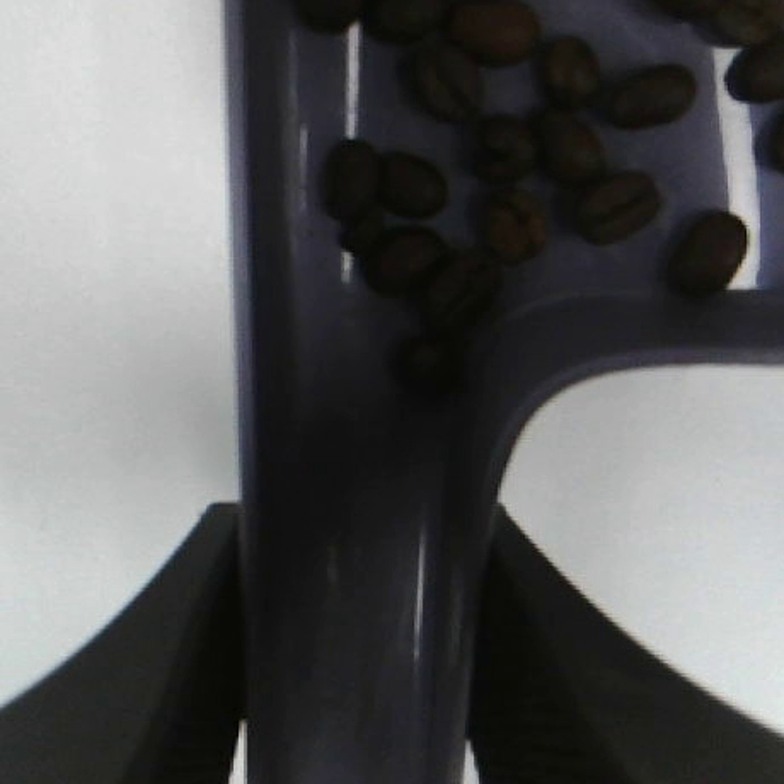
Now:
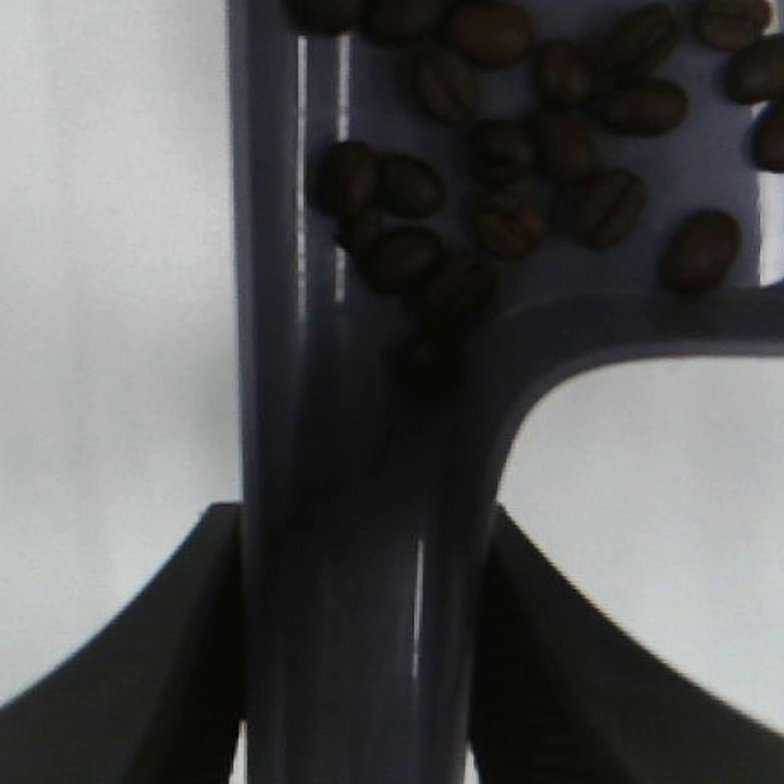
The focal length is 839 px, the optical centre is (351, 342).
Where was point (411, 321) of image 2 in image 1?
moved
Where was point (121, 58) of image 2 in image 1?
[174, 5]
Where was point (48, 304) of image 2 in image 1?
[96, 288]
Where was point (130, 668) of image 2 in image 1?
on the gripper
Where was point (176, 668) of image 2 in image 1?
on the gripper
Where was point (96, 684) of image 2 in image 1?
on the gripper
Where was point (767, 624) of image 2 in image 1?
out of view
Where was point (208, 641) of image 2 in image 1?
on the gripper
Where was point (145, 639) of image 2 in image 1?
on the gripper
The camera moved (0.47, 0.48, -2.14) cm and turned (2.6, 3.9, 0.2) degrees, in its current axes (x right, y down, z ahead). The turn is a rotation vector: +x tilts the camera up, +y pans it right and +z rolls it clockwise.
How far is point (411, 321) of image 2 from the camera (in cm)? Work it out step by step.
Same point in image 1: it moved, so can't triangulate
Estimated depth ≈ 13.8 cm
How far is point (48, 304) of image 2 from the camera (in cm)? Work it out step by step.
Same point in image 1: (96, 288)
Lens distortion: small
Corrected for the turn = (96, 288) rotated by (-2.6, -3.9, -0.2) degrees = (33, 326)
Disparity in y = 326 - 304 = 22 px
Pixels from centre = 326 - 342 = -16 px
Depth = (focal length × move down - pixels from centre × move ahead) / disparity = (839 × 0.48 - (-16) × (-2.14)) / 22 = (402.72 - 34.24) / 22 = 368.48 / 22 = 16.7 cm
